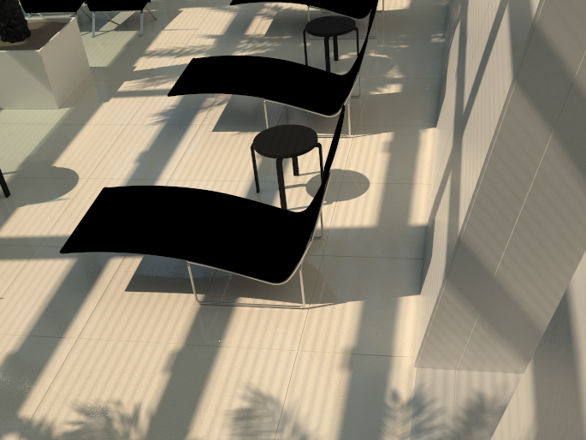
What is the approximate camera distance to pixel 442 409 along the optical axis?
451cm

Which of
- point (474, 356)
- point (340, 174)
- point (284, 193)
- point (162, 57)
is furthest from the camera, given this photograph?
point (162, 57)

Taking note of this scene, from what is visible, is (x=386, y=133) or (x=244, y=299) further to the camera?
(x=386, y=133)

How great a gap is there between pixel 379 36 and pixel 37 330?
6.07 m

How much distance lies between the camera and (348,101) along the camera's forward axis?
7.49 m

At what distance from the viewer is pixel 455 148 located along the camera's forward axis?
550 centimetres

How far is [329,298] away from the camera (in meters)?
5.56

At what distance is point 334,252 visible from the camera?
606cm

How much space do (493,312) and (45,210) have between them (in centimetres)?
434

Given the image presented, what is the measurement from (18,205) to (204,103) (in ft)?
8.08

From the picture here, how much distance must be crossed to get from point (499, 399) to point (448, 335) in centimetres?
51

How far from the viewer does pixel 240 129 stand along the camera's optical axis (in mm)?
8049

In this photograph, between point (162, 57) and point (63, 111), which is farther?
point (162, 57)

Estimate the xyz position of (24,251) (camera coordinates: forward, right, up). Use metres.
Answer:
(6.47, -2.28, -0.27)

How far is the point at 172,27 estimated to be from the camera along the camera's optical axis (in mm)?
10784

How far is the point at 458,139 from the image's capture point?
216 inches

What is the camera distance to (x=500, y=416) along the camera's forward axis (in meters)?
4.42

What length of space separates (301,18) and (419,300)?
6.16 meters

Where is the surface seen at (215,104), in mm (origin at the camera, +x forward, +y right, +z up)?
(8607, -848, 1219)

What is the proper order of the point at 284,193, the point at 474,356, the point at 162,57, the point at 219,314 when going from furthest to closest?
the point at 162,57, the point at 284,193, the point at 219,314, the point at 474,356

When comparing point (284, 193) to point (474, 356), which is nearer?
point (474, 356)

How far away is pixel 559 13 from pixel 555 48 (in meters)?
0.15

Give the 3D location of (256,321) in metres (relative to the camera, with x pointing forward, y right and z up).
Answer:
(5.41, -0.27, -0.73)
